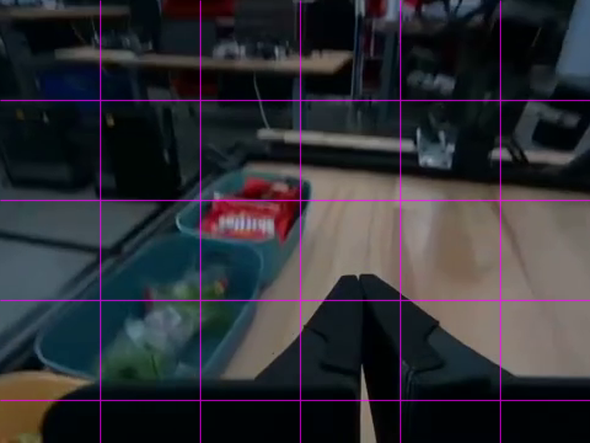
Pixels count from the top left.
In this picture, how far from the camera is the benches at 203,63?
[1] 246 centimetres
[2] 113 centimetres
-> 1
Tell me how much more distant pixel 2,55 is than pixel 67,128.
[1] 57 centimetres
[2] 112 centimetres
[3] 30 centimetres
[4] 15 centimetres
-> 1
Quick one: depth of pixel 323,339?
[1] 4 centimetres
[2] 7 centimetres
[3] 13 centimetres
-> 2
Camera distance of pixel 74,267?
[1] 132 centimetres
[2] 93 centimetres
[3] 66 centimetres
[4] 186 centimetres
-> 4
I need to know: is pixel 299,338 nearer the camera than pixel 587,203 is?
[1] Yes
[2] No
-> 1
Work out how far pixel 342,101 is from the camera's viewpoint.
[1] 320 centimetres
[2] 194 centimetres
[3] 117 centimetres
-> 1
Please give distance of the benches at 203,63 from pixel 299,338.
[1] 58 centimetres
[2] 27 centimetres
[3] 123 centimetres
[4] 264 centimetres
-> 4
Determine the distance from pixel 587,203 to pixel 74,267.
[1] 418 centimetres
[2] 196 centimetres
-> 2
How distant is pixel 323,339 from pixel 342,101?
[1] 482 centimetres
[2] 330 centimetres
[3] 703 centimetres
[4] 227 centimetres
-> 2
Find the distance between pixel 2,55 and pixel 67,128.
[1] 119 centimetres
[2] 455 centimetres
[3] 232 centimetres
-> 1
